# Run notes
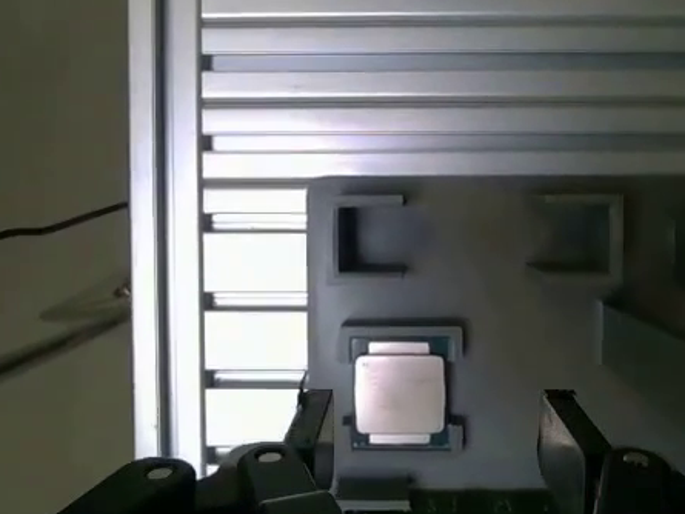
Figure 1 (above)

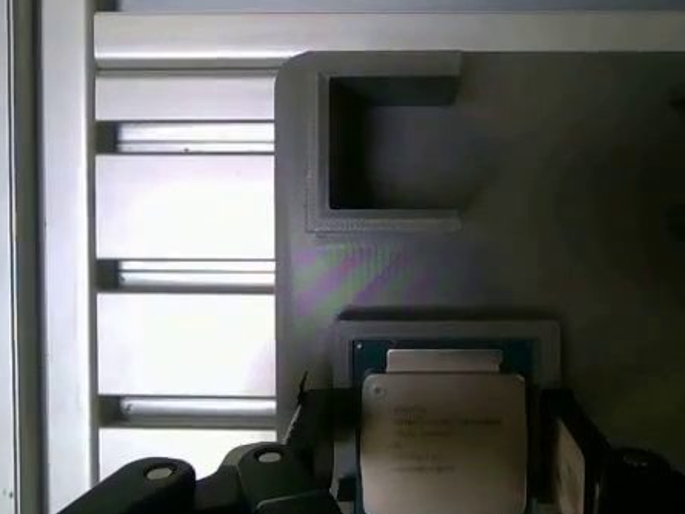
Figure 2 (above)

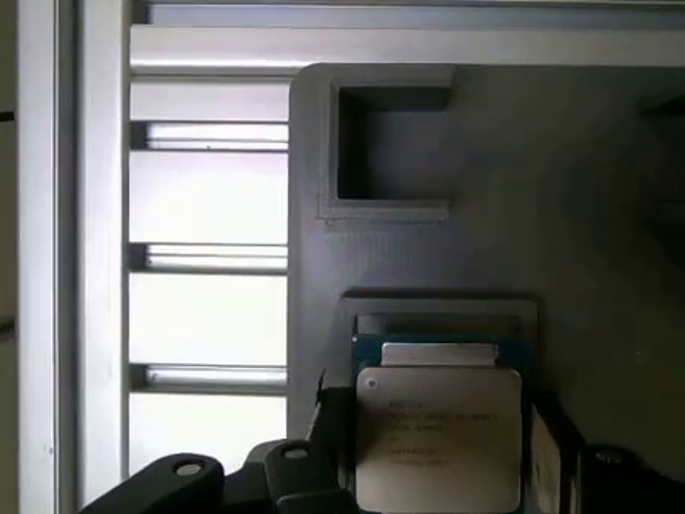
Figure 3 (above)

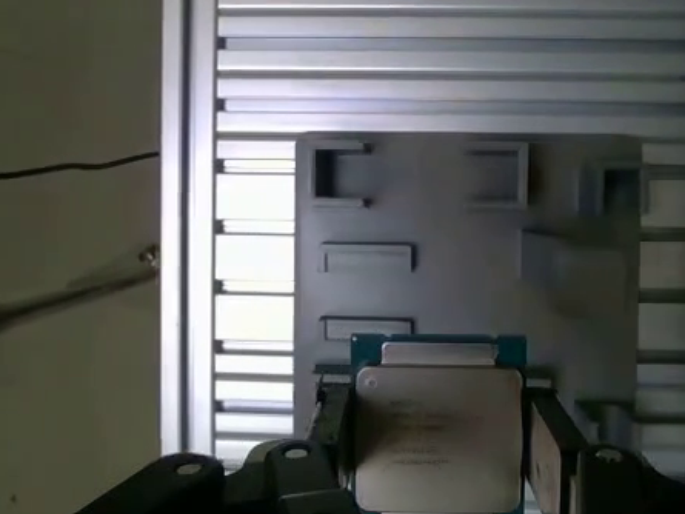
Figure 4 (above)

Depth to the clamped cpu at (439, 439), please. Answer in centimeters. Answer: 15.7
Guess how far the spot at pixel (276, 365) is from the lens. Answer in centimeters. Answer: 40.9
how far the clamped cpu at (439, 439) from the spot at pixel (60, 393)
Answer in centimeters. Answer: 134.5
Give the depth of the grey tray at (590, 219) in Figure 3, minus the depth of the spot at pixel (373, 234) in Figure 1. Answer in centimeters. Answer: -11.5
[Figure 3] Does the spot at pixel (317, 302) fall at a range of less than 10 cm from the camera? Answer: No.
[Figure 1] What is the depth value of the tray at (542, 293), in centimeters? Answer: 29.1
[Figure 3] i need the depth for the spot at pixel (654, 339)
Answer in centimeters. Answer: 18.3
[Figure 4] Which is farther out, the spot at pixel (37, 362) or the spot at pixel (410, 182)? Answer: spot at pixel (37, 362)
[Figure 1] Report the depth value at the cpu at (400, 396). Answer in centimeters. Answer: 28.7
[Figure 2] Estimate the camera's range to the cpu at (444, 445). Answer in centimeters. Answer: 15.4
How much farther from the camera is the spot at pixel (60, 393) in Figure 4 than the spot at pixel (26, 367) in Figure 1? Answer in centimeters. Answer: 76.3
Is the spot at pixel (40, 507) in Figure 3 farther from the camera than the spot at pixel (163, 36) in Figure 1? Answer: No.
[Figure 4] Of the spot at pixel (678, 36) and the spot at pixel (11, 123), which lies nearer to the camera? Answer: spot at pixel (678, 36)
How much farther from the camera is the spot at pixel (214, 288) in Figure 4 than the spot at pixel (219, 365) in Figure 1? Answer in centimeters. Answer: 9.2
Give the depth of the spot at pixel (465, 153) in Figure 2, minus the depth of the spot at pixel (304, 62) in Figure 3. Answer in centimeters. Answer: -3.1
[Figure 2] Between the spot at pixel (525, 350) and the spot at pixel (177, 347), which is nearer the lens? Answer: spot at pixel (525, 350)
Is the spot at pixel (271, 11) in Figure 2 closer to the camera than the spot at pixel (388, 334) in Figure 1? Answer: Yes.
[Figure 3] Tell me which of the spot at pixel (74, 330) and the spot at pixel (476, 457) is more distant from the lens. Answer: spot at pixel (74, 330)
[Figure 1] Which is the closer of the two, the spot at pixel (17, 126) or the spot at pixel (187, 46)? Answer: spot at pixel (187, 46)
